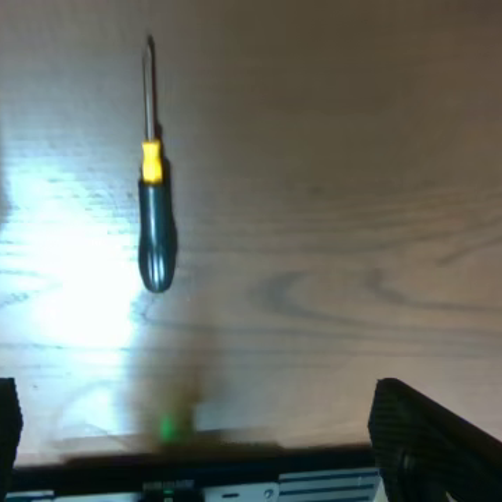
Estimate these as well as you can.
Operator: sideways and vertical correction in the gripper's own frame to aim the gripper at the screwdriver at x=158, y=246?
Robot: 22 mm left and 43 mm down
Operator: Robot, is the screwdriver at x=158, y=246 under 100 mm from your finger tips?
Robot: No
